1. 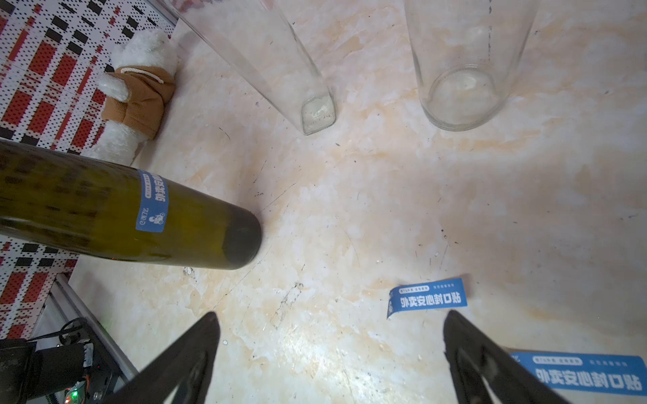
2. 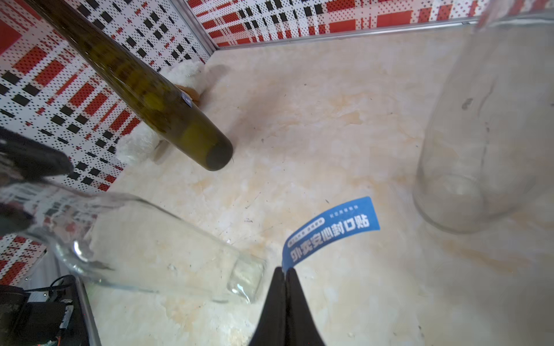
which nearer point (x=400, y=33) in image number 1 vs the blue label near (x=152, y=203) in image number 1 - the blue label near (x=152, y=203) in image number 1
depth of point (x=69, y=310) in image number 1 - 49.5 cm
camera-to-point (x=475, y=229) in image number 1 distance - 19.9 cm
